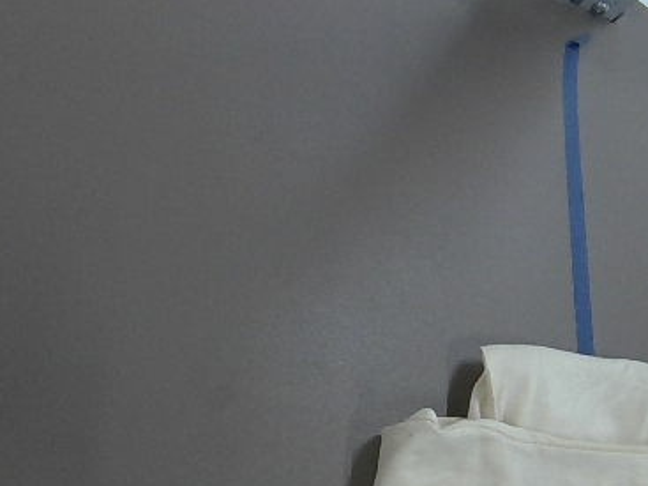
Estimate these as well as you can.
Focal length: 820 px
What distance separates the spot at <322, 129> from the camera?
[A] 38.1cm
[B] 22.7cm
[A] 38.1cm
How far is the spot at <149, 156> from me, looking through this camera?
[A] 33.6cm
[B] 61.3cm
[A] 33.6cm
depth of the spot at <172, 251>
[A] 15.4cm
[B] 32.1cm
[B] 32.1cm
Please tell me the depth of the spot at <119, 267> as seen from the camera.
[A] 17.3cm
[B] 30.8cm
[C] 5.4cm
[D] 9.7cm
[B] 30.8cm
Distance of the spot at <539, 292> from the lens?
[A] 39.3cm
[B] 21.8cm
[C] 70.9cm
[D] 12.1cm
[A] 39.3cm
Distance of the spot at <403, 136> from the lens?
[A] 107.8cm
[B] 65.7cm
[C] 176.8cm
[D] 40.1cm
[D] 40.1cm
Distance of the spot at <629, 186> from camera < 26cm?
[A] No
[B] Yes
[A] No
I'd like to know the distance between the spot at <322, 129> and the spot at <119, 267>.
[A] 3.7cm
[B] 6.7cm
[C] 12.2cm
[C] 12.2cm
